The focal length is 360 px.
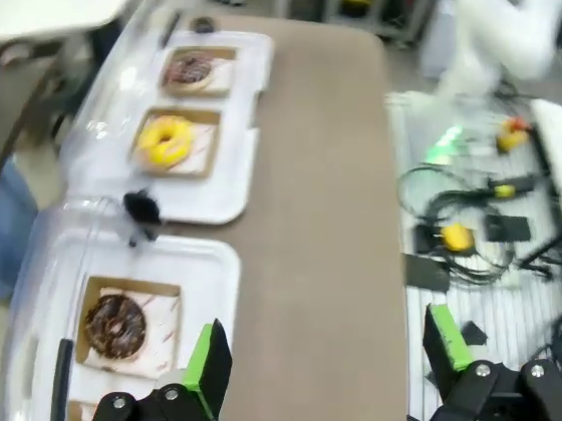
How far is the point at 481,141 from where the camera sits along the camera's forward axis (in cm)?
80.1

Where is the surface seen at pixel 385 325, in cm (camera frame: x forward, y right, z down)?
(50.0, 15.3, 16.8)

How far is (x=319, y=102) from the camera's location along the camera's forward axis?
0.69 m

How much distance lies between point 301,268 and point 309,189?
0.443 ft

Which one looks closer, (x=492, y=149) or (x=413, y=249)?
(x=413, y=249)

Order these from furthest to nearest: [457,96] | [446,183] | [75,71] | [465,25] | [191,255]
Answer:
[75,71] > [446,183] > [457,96] > [465,25] > [191,255]

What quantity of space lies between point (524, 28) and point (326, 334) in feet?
1.96

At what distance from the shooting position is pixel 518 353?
24.23 inches

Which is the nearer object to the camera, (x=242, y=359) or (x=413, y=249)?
(x=242, y=359)

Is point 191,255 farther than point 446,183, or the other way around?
point 446,183

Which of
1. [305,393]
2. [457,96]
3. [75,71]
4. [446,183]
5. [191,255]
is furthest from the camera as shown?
[75,71]

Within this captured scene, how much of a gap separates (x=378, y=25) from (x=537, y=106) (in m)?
1.54

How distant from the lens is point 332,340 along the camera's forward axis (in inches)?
19.12

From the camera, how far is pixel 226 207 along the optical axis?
0.54 metres

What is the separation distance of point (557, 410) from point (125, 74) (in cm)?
53.6

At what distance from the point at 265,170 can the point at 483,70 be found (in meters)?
0.48

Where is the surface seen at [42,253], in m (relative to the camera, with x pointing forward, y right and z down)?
(0.496, -0.384, 0.067)

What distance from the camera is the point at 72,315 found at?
0.47 m

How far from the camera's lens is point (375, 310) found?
20.05 inches

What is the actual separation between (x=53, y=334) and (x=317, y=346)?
1.290 ft

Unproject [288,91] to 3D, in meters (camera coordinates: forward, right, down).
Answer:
(0.694, 0.014, -0.235)

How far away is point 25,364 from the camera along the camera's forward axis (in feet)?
1.36

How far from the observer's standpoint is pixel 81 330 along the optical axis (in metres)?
0.43
